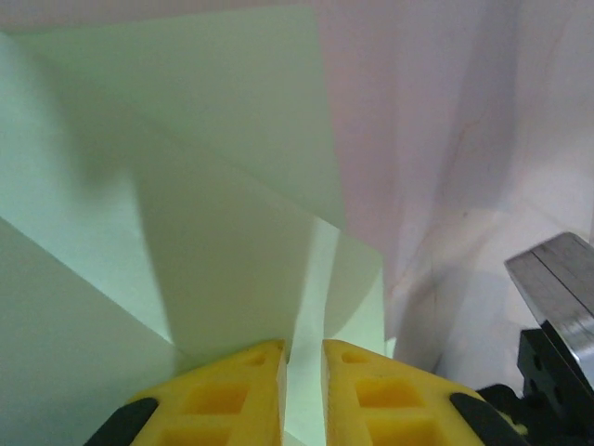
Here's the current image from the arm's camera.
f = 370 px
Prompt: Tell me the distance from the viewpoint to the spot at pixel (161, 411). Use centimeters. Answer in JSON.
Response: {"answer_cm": 6.0}

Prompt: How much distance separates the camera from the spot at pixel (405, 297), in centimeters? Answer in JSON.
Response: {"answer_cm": 15.0}

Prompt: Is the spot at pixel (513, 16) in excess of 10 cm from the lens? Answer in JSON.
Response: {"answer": true}

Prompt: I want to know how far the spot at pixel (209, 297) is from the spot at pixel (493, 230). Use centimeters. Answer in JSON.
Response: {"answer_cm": 19.0}

